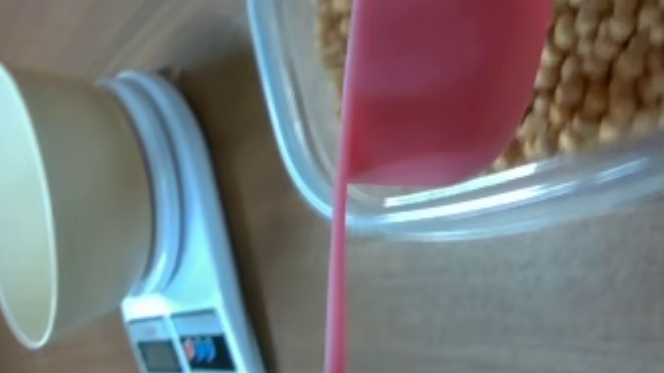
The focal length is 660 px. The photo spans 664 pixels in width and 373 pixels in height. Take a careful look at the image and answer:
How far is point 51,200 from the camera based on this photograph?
0.317 meters

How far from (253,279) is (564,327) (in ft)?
0.652

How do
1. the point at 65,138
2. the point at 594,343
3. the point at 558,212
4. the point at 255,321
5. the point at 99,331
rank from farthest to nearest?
1. the point at 99,331
2. the point at 255,321
3. the point at 65,138
4. the point at 594,343
5. the point at 558,212

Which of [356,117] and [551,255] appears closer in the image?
[356,117]

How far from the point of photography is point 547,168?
0.153 metres

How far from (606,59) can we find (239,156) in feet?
0.806

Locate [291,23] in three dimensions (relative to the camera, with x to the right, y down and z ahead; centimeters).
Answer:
(-1.3, -5.3, 21.3)

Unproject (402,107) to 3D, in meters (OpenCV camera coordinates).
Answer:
(0.012, -0.013, 0.111)

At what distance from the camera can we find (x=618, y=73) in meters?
0.156

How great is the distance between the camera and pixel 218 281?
36.9 centimetres

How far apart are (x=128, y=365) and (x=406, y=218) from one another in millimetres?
449

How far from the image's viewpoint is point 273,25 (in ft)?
0.703

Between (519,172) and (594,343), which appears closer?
(519,172)

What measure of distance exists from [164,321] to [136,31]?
20.0 centimetres

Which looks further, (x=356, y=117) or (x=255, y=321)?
(x=255, y=321)

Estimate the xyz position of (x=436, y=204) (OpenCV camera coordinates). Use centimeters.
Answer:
(2.8, 0.5, 17.5)

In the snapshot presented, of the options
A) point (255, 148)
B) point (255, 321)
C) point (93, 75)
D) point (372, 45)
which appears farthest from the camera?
point (93, 75)

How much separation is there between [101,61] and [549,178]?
438 mm

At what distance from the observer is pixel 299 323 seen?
13.75 inches

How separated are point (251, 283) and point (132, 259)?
68 mm

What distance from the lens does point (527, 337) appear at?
238mm

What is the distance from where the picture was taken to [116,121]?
0.364 meters

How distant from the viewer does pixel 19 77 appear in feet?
1.119
